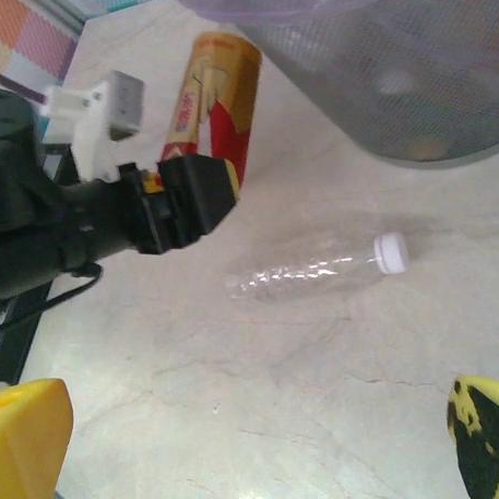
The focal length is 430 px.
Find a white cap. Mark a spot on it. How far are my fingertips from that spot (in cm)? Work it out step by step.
Where the fingertips would meet: pixel (258, 400), depth ≈ 9.3 cm
White cap: pixel (391, 248), depth ≈ 32.0 cm
Forward = object depth − fingertip depth = 32.0 − 9.3 = 22.7 cm
Right of the fingertips ≈ 10.3 cm
Down from the fingertips ≈ -2.8 cm
Distance = √(forward² + right² + down²) = √(22.7² + 10.3² + (-2.8)²) = 25.1 cm
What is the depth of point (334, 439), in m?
0.347
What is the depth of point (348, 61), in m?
0.239
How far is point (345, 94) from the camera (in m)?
0.280
